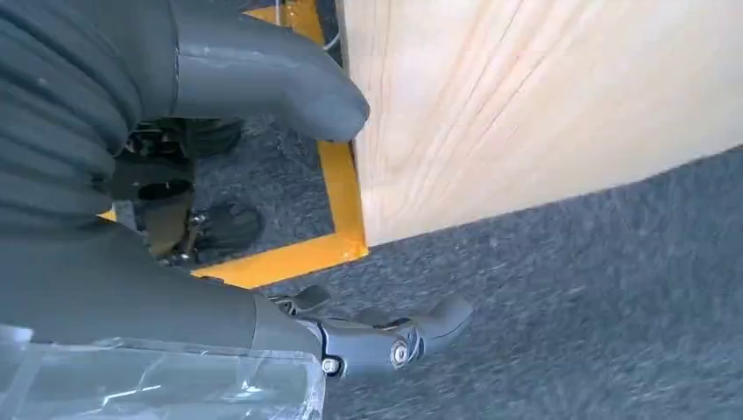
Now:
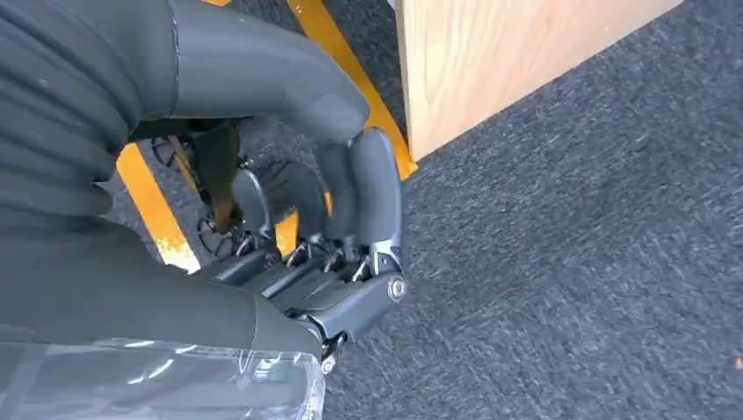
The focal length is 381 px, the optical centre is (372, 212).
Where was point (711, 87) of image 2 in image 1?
[645, 263]
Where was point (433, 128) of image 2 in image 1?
[388, 232]
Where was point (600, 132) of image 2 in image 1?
[541, 273]
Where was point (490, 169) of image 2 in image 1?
[434, 276]
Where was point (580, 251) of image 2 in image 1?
[491, 380]
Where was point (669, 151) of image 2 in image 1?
[595, 310]
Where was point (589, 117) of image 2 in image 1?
[535, 256]
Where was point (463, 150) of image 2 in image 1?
[415, 250]
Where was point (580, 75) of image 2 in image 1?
[539, 215]
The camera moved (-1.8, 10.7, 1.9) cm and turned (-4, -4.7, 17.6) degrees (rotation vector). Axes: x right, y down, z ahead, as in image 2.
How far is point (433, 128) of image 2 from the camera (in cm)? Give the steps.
Same point in image 1: (388, 232)
Lens distortion: small
With the camera's turn undone = (388, 232) rotated by (4, 4.7, -17.6) degrees = (420, 195)
Disparity in y = 195 - 128 = 67 px
Pixels from centre = 195 - 212 = -17 px
Depth = (focal length * move down - pixels from centre * move ahead) / disparity = (381 * 10.7 - (-17) * 1.9) / 67 = (4076.7 - (-32.3)) / 67 = 4109 / 67 = 61.3 cm
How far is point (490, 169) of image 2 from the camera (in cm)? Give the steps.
Same point in image 1: (434, 276)
Lens distortion: small
With the camera's turn undone = (434, 276) rotated by (4, 4.7, -17.6) degrees = (478, 224)
Disparity in y = 224 - 169 = 55 px
Pixels from centre = 224 - 212 = 12 px
Depth = (focal length * move down - pixels from centre * move ahead) / disparity = (381 * 10.7 - 12 * 1.9) / 55 = (4076.7 - 22.8) / 55 = 4053.9 / 55 = 73.7 cm
